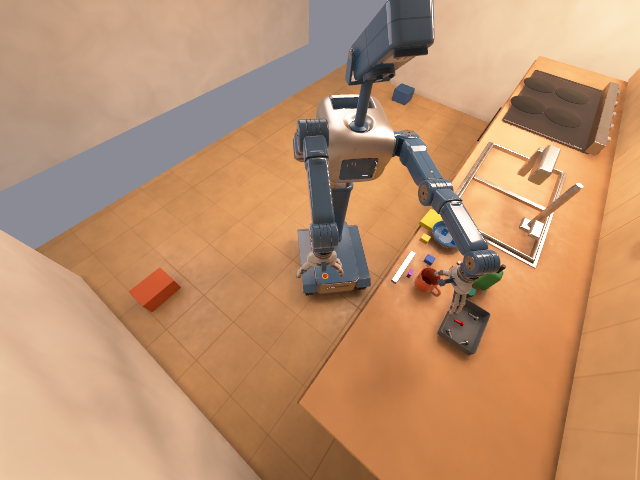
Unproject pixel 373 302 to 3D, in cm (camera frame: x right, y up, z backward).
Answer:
(23.3, -27.2, -113.0)

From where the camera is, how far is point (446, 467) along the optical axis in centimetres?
83.8

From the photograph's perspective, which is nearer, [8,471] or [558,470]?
[8,471]

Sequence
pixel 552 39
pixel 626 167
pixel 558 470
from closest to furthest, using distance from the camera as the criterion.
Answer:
pixel 558 470 → pixel 626 167 → pixel 552 39

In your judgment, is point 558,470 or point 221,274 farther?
point 221,274

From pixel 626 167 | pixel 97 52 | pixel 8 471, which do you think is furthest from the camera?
pixel 97 52

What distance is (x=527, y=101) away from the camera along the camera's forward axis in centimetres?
208.2

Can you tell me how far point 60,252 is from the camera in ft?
7.25

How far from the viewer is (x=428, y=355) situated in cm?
102.2

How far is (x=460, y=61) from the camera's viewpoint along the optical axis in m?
3.33

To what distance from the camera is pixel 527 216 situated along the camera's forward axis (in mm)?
1444

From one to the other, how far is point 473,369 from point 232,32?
14.813 ft

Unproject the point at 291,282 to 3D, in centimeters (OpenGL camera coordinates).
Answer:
(-23.6, -35.2, -215.5)

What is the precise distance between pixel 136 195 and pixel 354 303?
236.5 cm

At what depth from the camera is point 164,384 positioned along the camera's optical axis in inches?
60.57

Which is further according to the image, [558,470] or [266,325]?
[266,325]

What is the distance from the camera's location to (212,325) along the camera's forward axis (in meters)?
1.94

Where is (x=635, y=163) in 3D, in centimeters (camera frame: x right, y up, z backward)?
(178.8, 43.3, -147.2)

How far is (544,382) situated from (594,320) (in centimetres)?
34.8

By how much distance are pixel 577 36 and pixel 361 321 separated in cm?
373.4

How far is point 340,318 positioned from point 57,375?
155.5 cm

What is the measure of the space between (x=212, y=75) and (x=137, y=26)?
3.285 feet

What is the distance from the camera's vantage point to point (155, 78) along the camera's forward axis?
307.8cm
